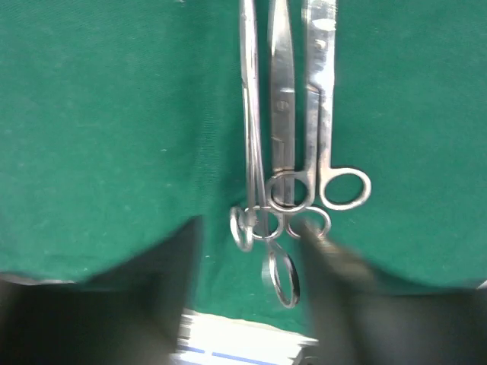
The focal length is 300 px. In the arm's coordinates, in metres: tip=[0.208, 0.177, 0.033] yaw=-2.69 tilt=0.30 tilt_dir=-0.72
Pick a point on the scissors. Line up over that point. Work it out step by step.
Scissors: at (320, 11)
Where the gripper would land: (252, 196)
Offset right in the image ≈ 0.026 m
Offset up in the image ≈ 0.091 m
Image right, in the arm's axes = (cos(yaw), sin(yaw)) = (cos(-2.69), sin(-2.69)) = (-0.900, -0.436)
Image up, in the arm's axes = (-sin(yaw), cos(yaw)) = (0.436, -0.900)
Move = offset right × image right + offset up × image up = 0.026 × (-0.900, -0.436) + 0.091 × (0.436, -0.900) = (0.016, -0.093) m
Goal = tip + move = (0.208, 0.177) + (0.016, -0.093) = (0.224, 0.084) m
Length of the move = √(0.016² + (-0.093)²) = 0.094 m
Lined up to begin with (within 0.02 m)? 0.094 ≥ 0.02, so no
